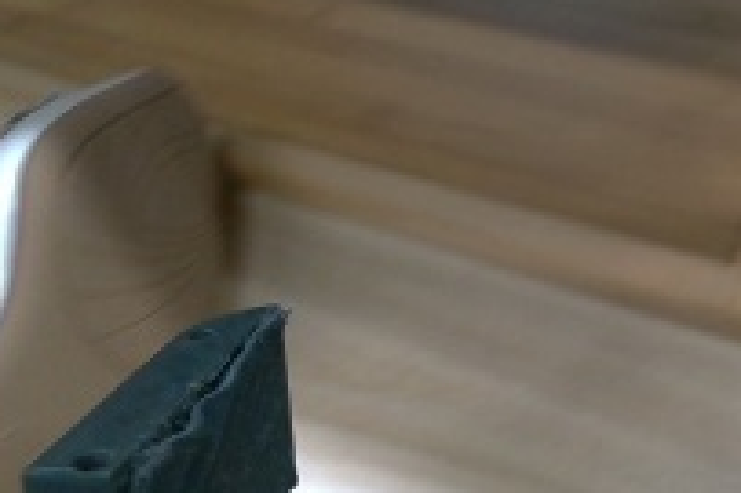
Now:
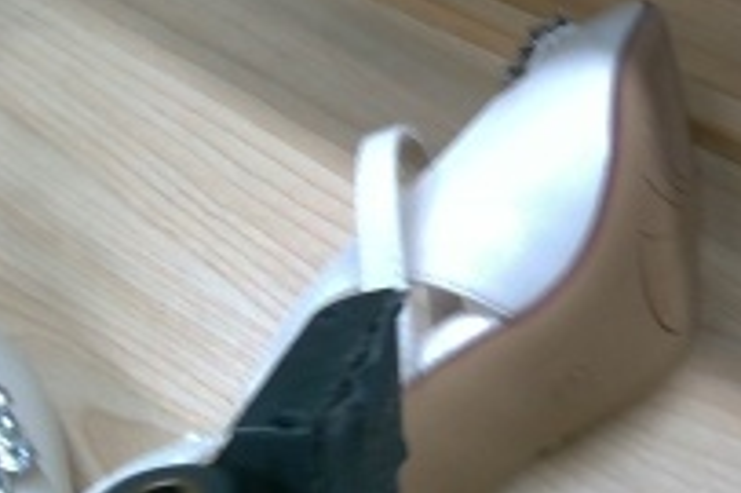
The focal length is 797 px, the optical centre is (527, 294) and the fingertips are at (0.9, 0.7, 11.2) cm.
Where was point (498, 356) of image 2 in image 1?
out of view
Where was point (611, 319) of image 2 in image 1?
[49, 379]
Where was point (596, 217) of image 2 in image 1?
[7, 291]
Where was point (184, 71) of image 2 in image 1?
out of view
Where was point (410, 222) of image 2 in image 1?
out of view
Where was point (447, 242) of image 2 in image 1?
out of view
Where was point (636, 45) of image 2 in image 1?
[66, 122]
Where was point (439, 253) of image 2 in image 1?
out of view
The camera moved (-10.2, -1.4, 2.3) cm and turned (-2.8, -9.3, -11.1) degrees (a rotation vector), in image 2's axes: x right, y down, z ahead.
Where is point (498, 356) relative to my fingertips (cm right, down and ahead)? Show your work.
Match in image 1: out of view, so can't triangulate
Estimated depth ≈ 17.2 cm
Right of the camera = (x − centre x) × depth ÷ focal length = (498 − 527) × 17.2 ÷ 797 = -0.6 cm
Down from the camera = (y − centre y) × depth ÷ focal length = (356 − 294) × 17.2 ÷ 797 = 1.3 cm
From the fingertips = (right, down, depth) − fingertips = (-0.6, 1.3, 17.2) − (0.9, 0.7, 11.2) = (-1.5, 0.6, 6.0) cm
Between the fingers? no
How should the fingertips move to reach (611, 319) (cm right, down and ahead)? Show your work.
Match in image 1: (49, 379)
Lens distortion: small
Corrected for the turn = (49, 379) rotated by (2.8, 9.3, 11.1) degrees = (207, 261)
Disparity in x = 207 − 611 = -404 px
Pixels from centre = 207 − 527 = -320 px
Depth = (focal length × move right − pixels from centre × move ahead) ÷ disparity = (797 × (-10.2) − (-320) × 2.3) ÷ (-404) = (-8129.4 − (-736)) ÷ (-404) = -7393.4 ÷ (-404) = 18.3 cm
Right of the camera = (x − centre x) × depth ÷ focal length = (611 − 527) × 18.3 ÷ 797 = 1.9 cm
Down from the camera = (y − centre y) × depth ÷ focal length = (319 − 294) × 18.3 ÷ 797 = 0.6 cm
From the fingertips = (right, down, depth) − fingertips = (1.9, 0.6, 18.3) − (0.9, 0.7, 11.2) = (1.0, -0.1, 7.1) cm
Between the fingers? no
